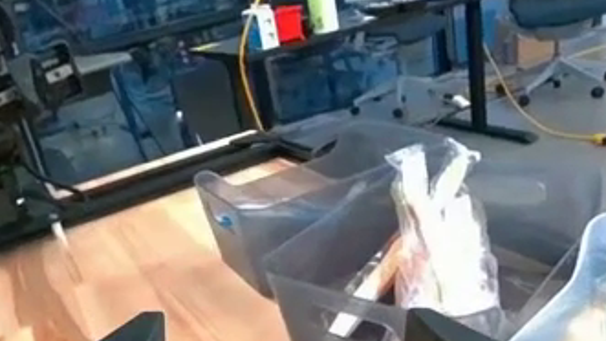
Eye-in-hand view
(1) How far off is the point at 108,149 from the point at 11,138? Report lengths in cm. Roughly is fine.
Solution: Approximately 301 cm.
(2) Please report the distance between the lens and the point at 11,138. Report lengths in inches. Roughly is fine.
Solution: Its depth is about 25 in.
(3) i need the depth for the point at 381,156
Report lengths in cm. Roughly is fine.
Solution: It's about 61 cm away.
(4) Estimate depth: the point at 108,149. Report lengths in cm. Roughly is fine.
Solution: It's roughly 351 cm from the lens.
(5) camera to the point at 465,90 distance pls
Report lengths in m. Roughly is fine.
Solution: I'd say 4.41 m.
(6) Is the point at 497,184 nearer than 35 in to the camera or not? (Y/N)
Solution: Y.
